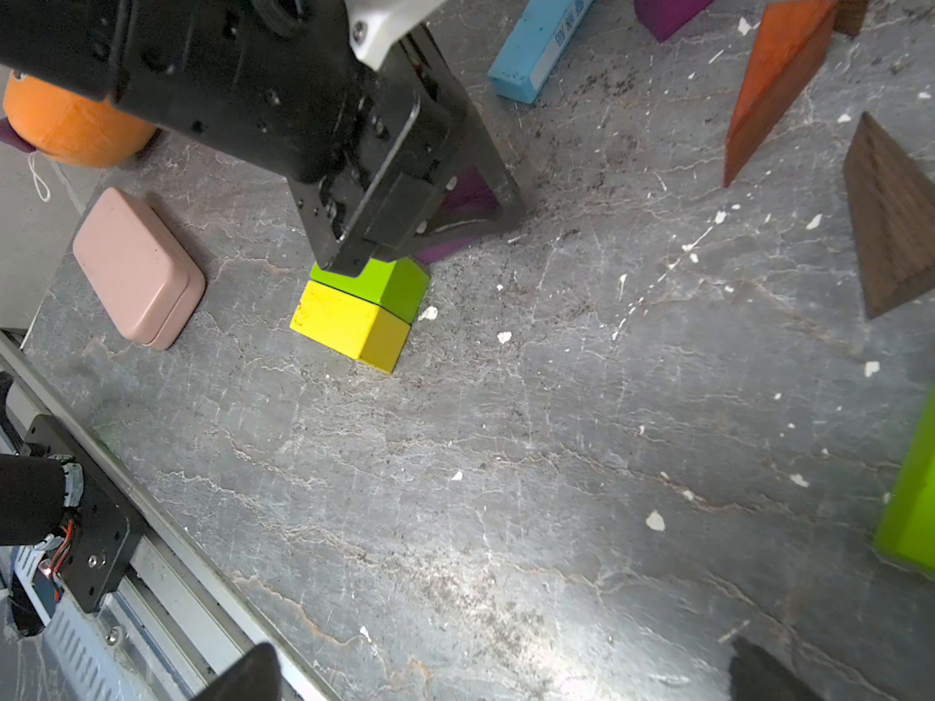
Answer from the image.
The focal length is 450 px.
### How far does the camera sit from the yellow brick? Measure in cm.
24.9 centimetres

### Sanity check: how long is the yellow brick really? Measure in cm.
6.4 centimetres

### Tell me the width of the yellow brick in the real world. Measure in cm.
2.9 centimetres

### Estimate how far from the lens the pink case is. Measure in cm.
34.2 centimetres

